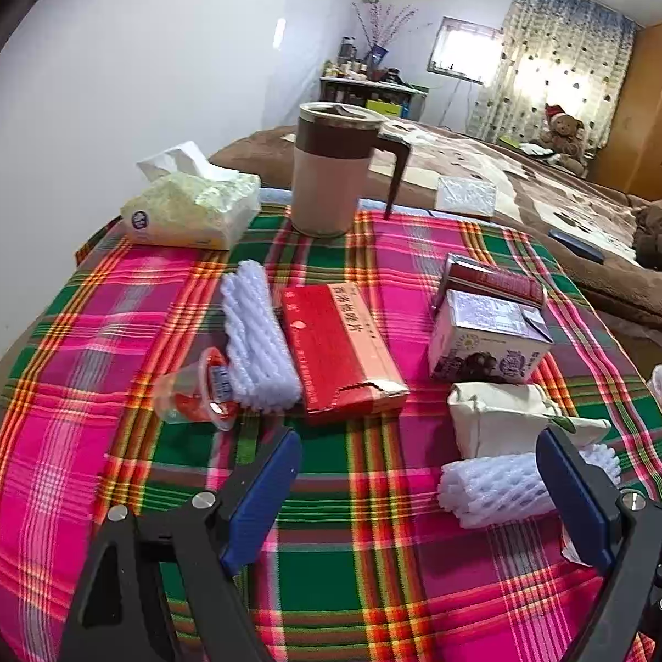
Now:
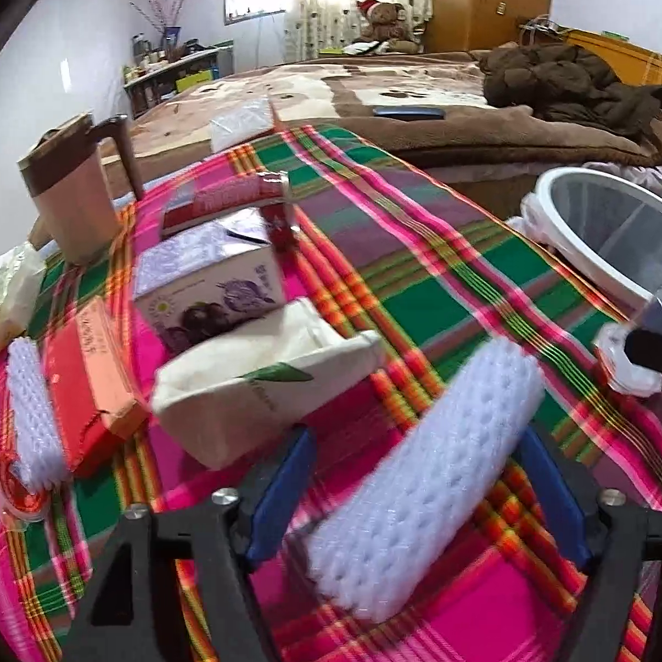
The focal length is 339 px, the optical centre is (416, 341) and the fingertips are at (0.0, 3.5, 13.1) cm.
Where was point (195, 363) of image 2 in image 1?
[483, 392]
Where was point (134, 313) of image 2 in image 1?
[386, 317]
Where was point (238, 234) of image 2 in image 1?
[533, 325]
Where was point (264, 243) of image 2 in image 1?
[550, 341]
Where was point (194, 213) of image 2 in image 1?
[478, 279]
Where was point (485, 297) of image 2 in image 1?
[629, 429]
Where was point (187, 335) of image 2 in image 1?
[460, 368]
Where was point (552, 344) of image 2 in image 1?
[657, 472]
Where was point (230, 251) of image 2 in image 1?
[530, 335]
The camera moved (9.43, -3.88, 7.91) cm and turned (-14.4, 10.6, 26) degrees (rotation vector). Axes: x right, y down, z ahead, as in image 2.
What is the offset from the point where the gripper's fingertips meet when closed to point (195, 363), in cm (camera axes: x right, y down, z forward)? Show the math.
Same point in image 1: (483, 392)
Lens distortion: too large to triangulate
Estimated depth ≈ 11.8 cm
Right of the camera ≈ -9.1 cm
Down from the camera ≈ 0.9 cm
From the fingertips = (right, down, depth) − fingertips = (-9.1, 0.9, 11.8) − (0.0, 3.5, 13.1) = (-9.1, -2.6, -1.3) cm
Would closing now pinch that exact spot? no
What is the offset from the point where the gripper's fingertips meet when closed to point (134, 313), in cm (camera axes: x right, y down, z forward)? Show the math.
Same point in image 1: (386, 317)
Lens distortion: too large to triangulate
Estimated depth ≈ 16.4 cm
Right of the camera ≈ -18.6 cm
Down from the camera ≈ -1.8 cm
From the fingertips = (right, down, depth) − fingertips = (-18.6, -1.8, 16.4) − (0.0, 3.5, 13.1) = (-18.6, -5.3, 3.3) cm
Would closing now pinch that exact spot? no
